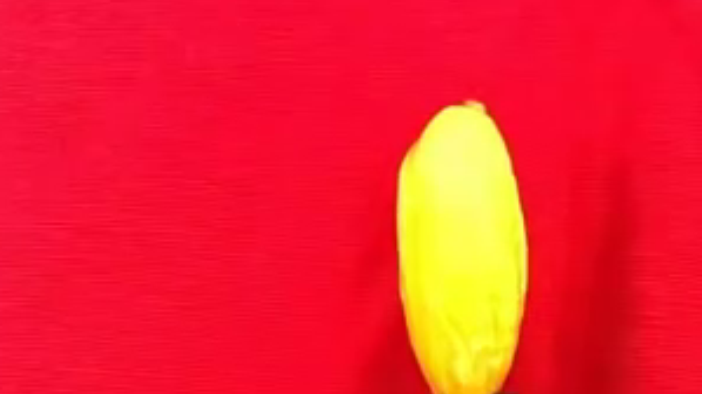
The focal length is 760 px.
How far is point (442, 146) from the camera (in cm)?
10.4
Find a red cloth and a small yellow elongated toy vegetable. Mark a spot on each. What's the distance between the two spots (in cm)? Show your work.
Red cloth: at (27, 109), depth ~ 11.6 cm
Small yellow elongated toy vegetable: at (459, 219), depth ~ 10.3 cm
Gap in the image plane ~ 6.7 cm
Depth gap = 11.6 - 10.3 = 1.3 cm
Total distance = sqrt(gap in the image plane**2 + depth gap**2) = sqrt(6.7**2 + 1.3**2) = 6.8 cm
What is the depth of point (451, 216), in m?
0.103
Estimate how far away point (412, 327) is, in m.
0.107
